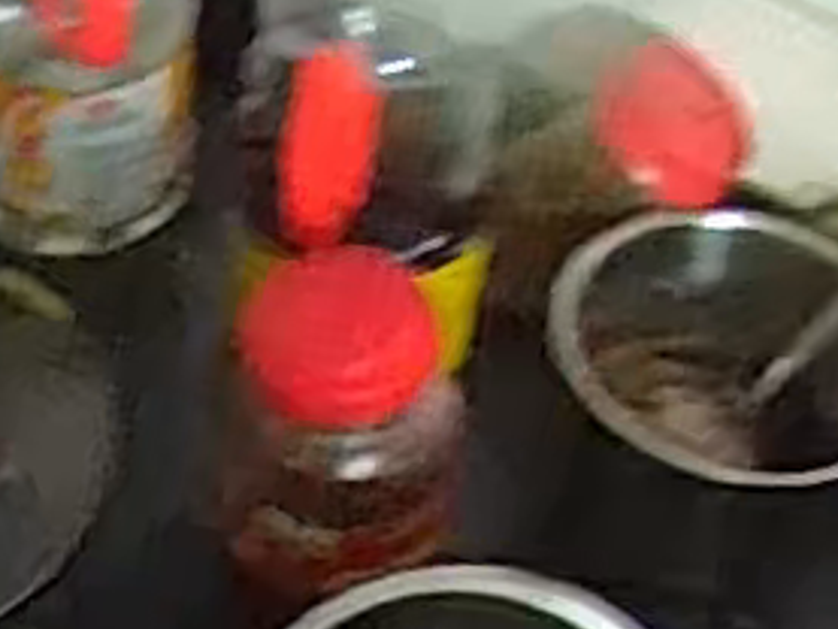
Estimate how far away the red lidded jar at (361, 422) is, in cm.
75.3
